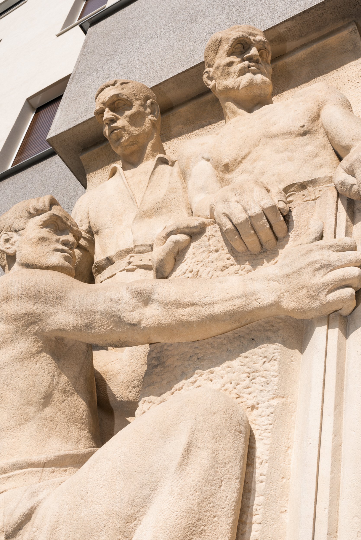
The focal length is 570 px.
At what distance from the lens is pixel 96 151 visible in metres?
4.73

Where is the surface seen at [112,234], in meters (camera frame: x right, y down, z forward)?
(-0.41, -0.22, 3.52)

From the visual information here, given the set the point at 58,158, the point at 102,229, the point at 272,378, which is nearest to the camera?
the point at 272,378

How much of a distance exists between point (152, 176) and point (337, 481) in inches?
89.2

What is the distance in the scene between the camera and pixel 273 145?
2914mm

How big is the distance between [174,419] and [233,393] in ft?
0.92

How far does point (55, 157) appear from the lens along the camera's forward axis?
5.66 meters

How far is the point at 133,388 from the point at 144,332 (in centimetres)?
54

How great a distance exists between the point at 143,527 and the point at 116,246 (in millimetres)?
1980

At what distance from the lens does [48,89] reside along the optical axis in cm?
710

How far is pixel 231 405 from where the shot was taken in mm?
1900

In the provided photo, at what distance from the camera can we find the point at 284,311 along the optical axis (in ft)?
6.80

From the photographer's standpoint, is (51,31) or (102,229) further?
(51,31)

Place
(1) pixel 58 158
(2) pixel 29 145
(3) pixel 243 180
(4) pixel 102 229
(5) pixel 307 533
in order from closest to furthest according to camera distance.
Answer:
(5) pixel 307 533 < (3) pixel 243 180 < (4) pixel 102 229 < (1) pixel 58 158 < (2) pixel 29 145

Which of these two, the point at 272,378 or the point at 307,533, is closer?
the point at 307,533

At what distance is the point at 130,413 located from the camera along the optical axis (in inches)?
107

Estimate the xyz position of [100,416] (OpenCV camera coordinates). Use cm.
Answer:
(-37, 69, 268)

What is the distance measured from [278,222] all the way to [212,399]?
79 cm

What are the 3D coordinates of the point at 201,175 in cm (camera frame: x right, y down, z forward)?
(11, -52, 316)

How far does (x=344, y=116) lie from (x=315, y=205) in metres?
0.64

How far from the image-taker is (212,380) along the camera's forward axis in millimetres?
2117

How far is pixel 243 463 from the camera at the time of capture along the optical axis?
1815 mm

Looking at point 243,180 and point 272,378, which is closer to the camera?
point 272,378
